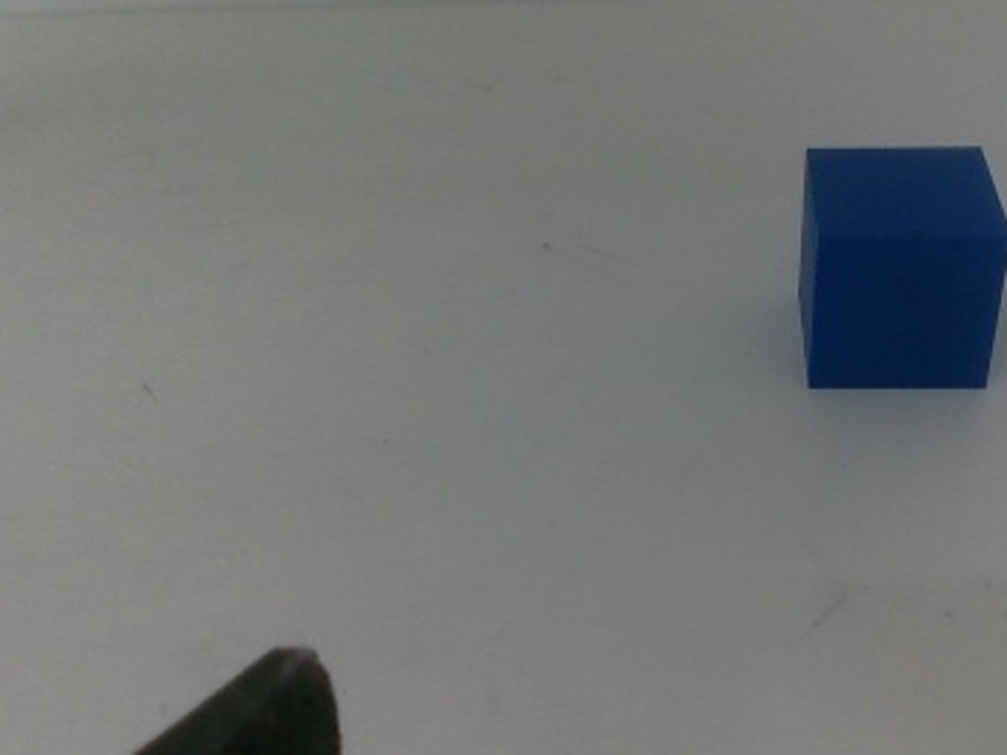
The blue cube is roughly 5.4 centimeters across.
